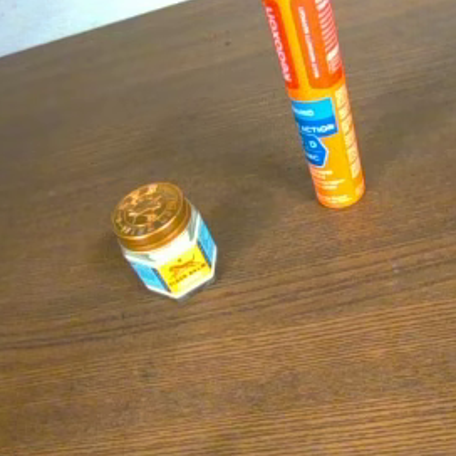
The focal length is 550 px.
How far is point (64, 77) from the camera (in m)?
0.511
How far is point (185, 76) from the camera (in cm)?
45.1
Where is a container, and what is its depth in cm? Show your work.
Pixel: (305, 67)
Edge pixels: (292, 101), (346, 88)
Size in the image = sqrt((346 - 292)^2 + (101 - 88)^2) = 56 px
Actual size: about 2.6 cm
Distance from the camera = focal length * actual size / size in the image = 550 * 2.6 / 56 = 25.5 cm
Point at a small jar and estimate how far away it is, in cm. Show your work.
Pixel: (160, 227)
Edge pixels: (137, 190), (192, 290)
Size in the image = sqrt((192 - 137)^2 + (290 - 190)^2) = 114 px
Actual size: about 5.8 cm
Distance from the camera = focal length * actual size / size in the image = 550 * 5.8 / 114 = 28.0 cm
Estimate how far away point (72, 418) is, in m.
0.264
